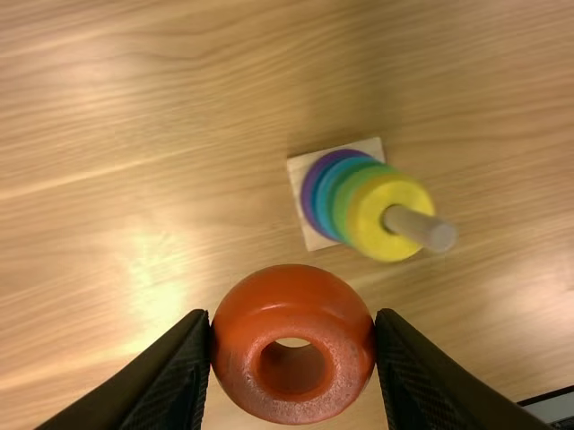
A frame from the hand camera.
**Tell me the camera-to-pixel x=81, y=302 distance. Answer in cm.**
Maybe 31.5cm.

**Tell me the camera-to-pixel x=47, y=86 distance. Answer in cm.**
Maybe 28.5cm.

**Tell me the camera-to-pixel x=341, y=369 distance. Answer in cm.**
Maybe 8.3cm.

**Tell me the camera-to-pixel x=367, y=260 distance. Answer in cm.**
Maybe 33.9cm.

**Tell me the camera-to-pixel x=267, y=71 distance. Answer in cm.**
Maybe 30.1cm.

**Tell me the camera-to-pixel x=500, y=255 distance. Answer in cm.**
Maybe 35.3cm.

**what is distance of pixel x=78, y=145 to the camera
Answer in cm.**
Its depth is about 29.5cm.

